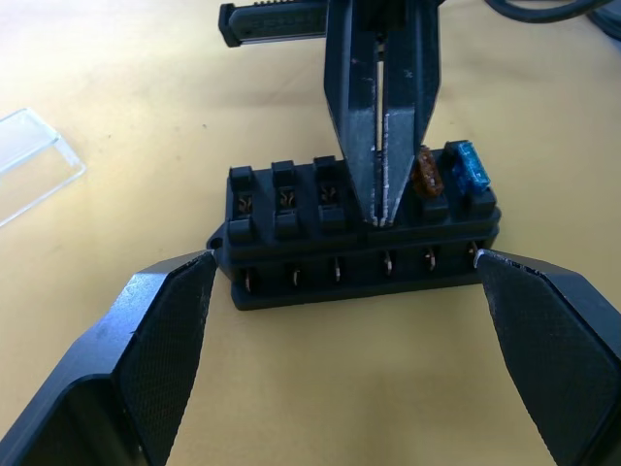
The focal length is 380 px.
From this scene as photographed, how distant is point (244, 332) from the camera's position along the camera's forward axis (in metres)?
0.135

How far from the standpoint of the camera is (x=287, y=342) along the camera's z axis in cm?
13.1

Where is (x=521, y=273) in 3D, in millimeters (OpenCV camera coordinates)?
(46, 9, 81)

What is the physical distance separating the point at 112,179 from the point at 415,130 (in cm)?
14.7

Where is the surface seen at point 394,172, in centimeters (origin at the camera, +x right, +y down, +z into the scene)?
(2.5, -1.8, 11.1)

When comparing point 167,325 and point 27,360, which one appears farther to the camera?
point 27,360

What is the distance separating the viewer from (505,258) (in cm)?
8.9

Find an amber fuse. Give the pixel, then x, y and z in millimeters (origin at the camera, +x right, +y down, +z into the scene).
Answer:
(427, 174), at (37, -19, 120)

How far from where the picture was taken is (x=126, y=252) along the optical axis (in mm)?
158

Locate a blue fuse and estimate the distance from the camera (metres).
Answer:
(468, 167), 0.120 metres

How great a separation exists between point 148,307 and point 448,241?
0.091 metres

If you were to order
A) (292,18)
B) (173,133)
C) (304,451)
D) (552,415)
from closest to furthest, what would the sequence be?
1. (552,415)
2. (304,451)
3. (292,18)
4. (173,133)

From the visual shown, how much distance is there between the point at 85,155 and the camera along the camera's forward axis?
0.649 ft

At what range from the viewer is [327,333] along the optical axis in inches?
5.19

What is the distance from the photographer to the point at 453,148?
12.6cm

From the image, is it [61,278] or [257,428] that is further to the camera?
[61,278]

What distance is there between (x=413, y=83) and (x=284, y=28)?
0.077 metres

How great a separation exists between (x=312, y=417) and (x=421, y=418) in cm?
3.2

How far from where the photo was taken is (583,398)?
2.40 inches
